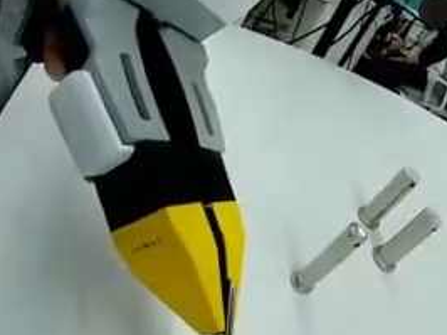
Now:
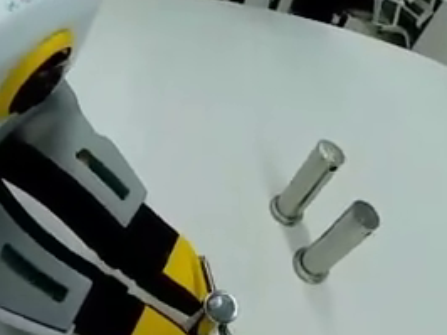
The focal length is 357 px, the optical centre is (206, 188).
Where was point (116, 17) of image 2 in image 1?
[238, 50]
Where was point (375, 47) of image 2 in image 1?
[430, 120]
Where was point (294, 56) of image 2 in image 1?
[370, 113]
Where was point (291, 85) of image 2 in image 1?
[368, 134]
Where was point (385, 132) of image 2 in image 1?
[434, 185]
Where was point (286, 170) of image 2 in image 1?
[366, 193]
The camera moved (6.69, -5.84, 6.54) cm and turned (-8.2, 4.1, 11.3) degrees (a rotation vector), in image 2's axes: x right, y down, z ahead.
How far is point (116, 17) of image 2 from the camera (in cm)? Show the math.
Match in image 1: (238, 50)
Lens distortion: too large to triangulate
Depth by eye: about 35.3 cm
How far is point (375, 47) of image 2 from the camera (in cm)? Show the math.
Match in image 1: (430, 120)
Lens distortion: too large to triangulate
Depth by eye: about 54.0 cm
